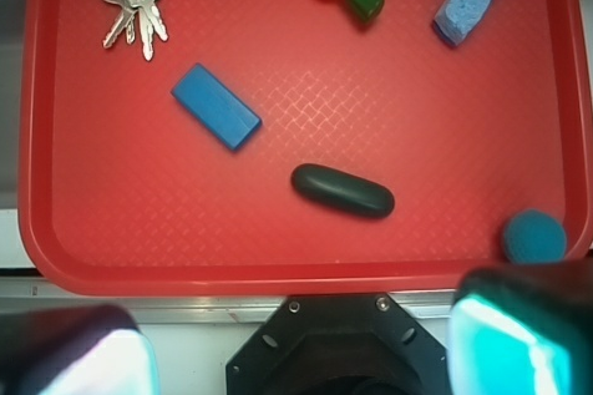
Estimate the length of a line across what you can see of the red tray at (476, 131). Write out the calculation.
Real span ~ 43.5 cm
Edge pixels: (23, 96), (587, 79)
Span in pixels = sqrt((587 - 23)**2 + (96 - 79)**2) = 564 px
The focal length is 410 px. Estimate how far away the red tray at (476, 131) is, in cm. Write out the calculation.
Distance = focal length * real span / span in pixels = 410 * 43.5 / 564 = 31.6 cm
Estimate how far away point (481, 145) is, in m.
0.32
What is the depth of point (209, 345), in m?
0.31
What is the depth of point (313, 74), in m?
0.32
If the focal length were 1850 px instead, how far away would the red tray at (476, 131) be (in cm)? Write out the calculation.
Distance = focal length * real span / span in pixels = 1850 * 43.5 / 564 = 142.7 cm
